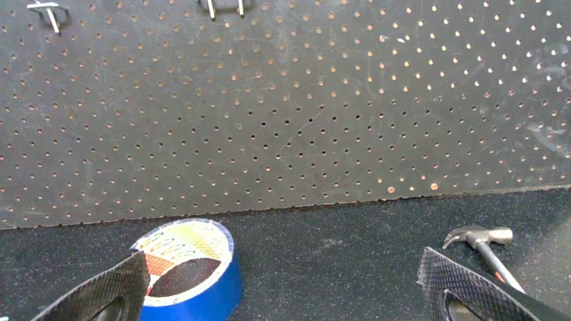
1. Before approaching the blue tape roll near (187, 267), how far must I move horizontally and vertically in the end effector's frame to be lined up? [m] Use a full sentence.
The in-plane displacement from the gripper axis to the blue tape roll near (187, 267) amounts to 0.098 m to the left and 0.153 m down.
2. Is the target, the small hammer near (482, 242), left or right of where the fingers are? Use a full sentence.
From the hand's current position, the small hammer near (482, 242) is to the right.
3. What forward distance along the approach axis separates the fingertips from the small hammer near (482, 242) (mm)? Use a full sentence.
The approach-axis offset between the TCP and the small hammer near (482, 242) is 134 mm.
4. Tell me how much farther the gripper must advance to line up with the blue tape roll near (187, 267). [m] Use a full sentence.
The axial distance from the jaws to the blue tape roll near (187, 267) is 0.129 m.
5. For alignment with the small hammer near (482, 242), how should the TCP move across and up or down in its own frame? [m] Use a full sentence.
To line the gripper up with the small hammer near (482, 242) in its own frame, it should move 0.183 m to the right and 0.121 m down.
